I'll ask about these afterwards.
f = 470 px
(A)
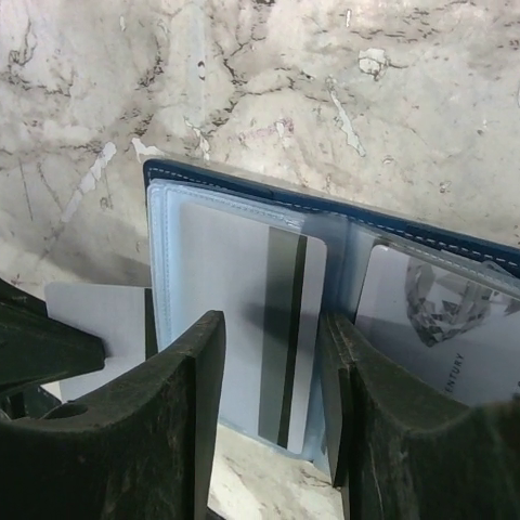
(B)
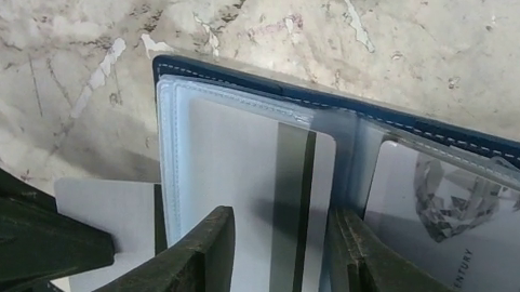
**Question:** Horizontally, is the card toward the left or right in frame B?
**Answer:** right

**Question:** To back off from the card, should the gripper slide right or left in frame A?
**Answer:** left

